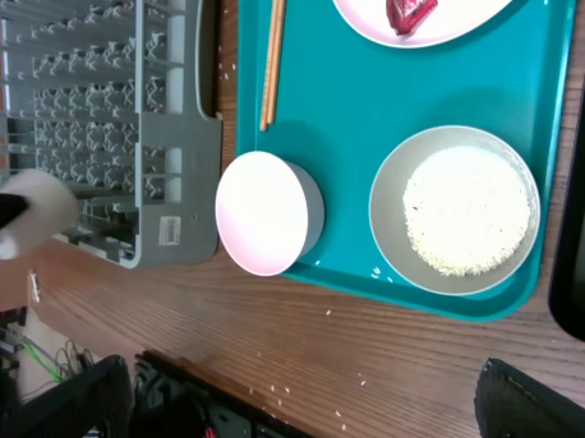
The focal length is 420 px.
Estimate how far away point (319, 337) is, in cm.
42.8
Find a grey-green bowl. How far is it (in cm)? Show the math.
Location: (442, 138)
Edge pixels: (395, 150), (514, 269)
Span in pixels = sqrt((514 - 395)**2 + (269 - 150)**2) = 168 px
Real span ~ 12.1 cm
Depth = focal length * real span / span in pixels = 420 * 12.1 / 168 = 30.2 cm
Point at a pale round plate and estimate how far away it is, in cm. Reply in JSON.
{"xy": [437, 31], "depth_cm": 31.8}
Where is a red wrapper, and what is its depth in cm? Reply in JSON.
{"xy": [400, 18], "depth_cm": 33.1}
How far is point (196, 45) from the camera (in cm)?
44.5
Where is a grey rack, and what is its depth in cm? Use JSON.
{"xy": [98, 72], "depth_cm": 58.6}
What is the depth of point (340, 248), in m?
0.401
